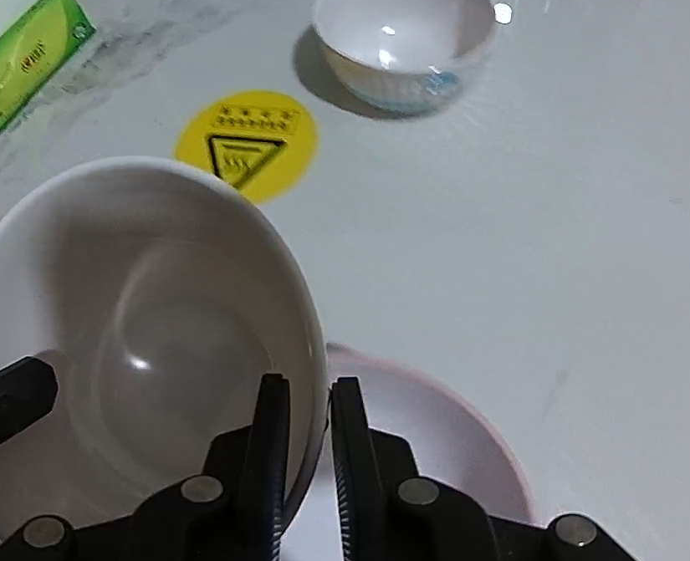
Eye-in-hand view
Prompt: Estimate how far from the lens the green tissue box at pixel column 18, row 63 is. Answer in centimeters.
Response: Close to 33.7 cm.

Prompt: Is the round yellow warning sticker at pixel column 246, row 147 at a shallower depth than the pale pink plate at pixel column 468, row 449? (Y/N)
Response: N.

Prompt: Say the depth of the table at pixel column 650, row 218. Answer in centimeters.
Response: I'd say 27.7 cm.

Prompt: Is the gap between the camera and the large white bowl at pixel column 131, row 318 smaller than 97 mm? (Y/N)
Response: N.

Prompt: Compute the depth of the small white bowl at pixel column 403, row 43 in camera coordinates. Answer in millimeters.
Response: Roughly 340 mm from the viewpoint.

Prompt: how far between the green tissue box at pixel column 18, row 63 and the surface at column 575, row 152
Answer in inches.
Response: My estimate is 17.0 in.

